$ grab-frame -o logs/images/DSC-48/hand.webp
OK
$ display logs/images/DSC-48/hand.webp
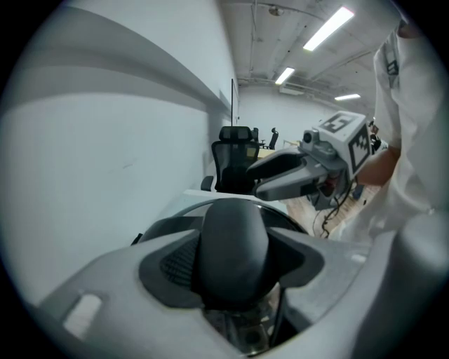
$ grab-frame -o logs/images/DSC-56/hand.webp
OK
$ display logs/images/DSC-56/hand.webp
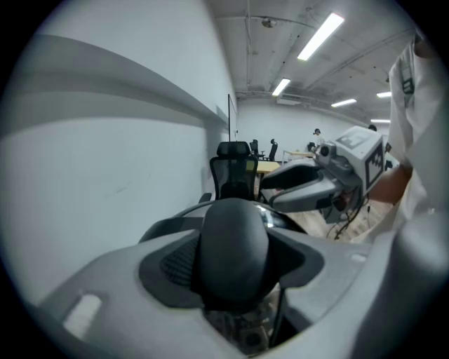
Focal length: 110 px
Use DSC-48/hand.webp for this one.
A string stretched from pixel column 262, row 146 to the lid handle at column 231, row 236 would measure 432.9 centimeters.
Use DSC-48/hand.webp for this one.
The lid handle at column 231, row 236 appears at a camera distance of 8.9 centimeters.
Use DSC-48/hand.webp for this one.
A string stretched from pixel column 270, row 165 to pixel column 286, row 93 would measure 581.4 centimeters.
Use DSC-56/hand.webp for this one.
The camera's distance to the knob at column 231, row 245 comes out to 8.2 centimeters.
